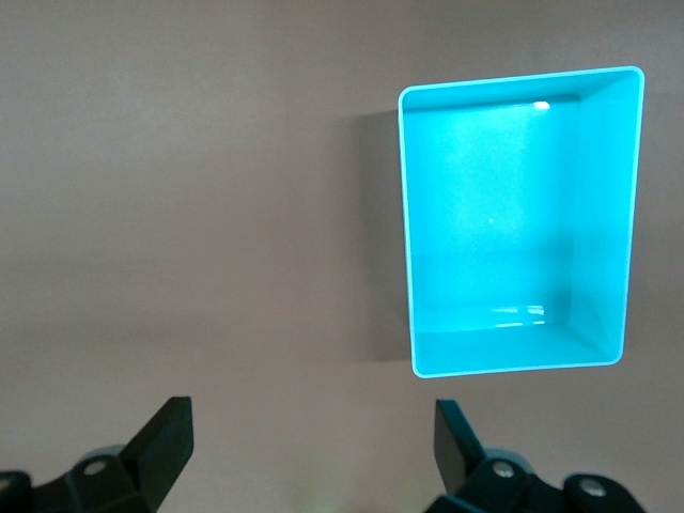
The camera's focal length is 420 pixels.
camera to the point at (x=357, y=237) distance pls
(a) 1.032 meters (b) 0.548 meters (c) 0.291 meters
b
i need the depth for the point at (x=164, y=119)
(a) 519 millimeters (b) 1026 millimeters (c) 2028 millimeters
a
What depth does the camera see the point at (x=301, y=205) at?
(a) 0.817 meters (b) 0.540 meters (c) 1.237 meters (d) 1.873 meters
b
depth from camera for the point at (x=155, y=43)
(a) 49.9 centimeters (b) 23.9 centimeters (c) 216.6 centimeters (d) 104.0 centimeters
a
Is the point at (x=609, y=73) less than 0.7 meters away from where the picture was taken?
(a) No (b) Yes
b
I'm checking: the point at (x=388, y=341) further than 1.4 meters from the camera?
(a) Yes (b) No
b
